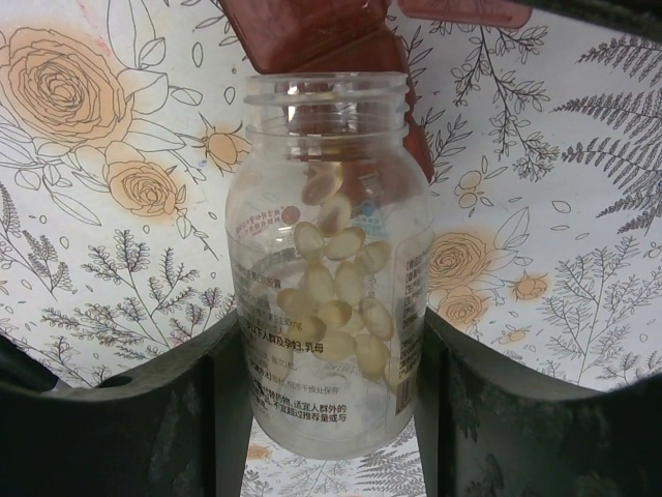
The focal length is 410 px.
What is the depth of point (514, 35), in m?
0.13
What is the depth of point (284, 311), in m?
0.09
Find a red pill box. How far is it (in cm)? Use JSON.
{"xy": [281, 33], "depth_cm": 10.2}
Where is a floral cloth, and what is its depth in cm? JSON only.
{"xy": [122, 111], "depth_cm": 13.9}
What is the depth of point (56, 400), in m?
0.04
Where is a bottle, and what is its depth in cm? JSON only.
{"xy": [329, 214], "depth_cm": 7.9}
